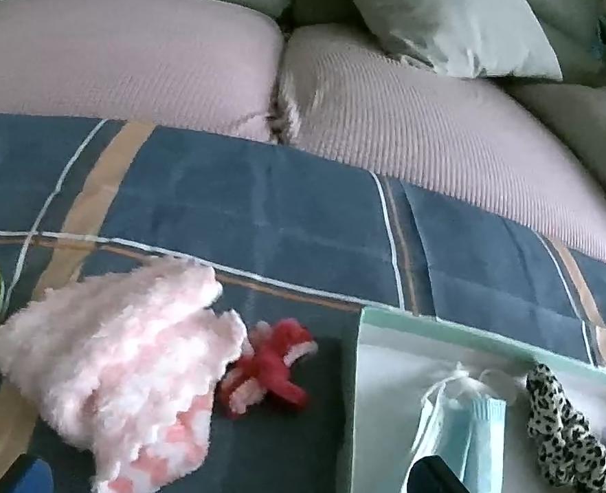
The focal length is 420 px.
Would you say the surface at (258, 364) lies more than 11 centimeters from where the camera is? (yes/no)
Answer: yes
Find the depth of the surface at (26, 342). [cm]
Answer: 13.9 centimeters
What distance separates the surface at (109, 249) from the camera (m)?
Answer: 0.221 meters
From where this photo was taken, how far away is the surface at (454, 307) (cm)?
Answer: 27.0 centimeters
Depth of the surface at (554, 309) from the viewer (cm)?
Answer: 31.3 centimeters
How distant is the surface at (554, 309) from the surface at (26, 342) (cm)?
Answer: 37.0 centimeters
